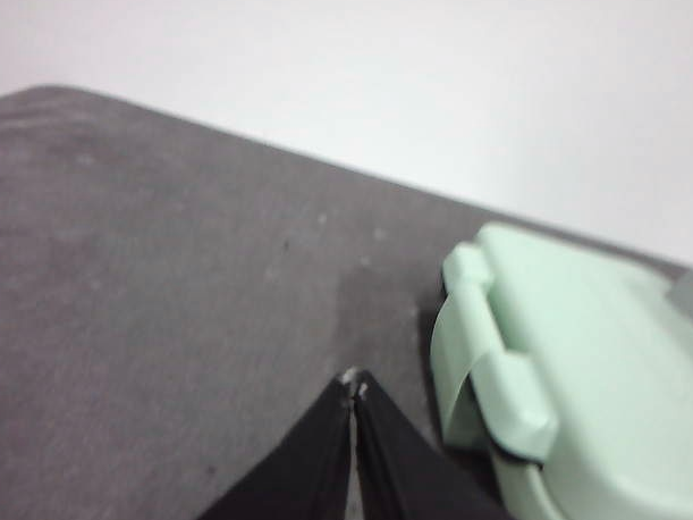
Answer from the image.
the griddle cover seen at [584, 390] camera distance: 244 mm
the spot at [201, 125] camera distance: 697 mm
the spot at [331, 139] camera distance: 706 mm
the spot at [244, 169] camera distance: 604 mm
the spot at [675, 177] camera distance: 719 mm
